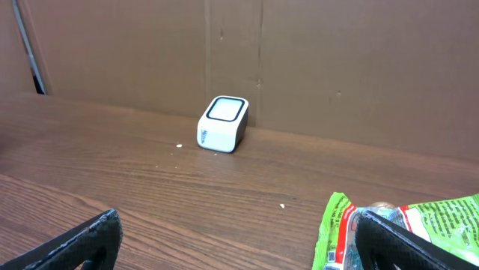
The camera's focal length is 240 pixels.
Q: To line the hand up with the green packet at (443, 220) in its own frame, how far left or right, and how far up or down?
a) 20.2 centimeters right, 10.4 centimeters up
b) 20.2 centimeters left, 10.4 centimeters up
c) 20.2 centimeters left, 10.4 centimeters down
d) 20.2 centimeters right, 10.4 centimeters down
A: d
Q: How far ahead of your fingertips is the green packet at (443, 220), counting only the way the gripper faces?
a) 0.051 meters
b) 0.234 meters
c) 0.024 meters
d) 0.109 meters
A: d
